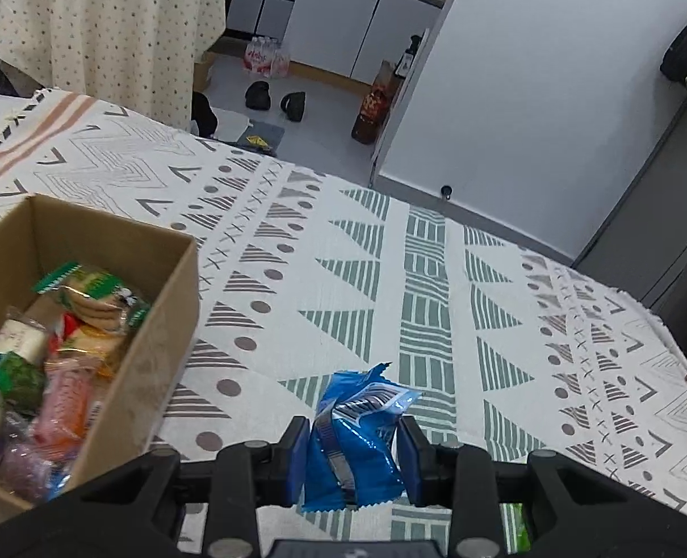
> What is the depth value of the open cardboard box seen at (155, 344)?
8.6 inches
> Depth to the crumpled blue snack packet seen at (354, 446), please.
5.0 inches
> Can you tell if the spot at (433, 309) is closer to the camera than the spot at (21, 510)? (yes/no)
No
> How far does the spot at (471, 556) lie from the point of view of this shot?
2.1 inches
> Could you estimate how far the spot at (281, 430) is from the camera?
11.4 inches
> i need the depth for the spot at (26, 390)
7.5 inches
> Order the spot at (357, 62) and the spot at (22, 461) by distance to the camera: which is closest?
The spot at (22, 461)
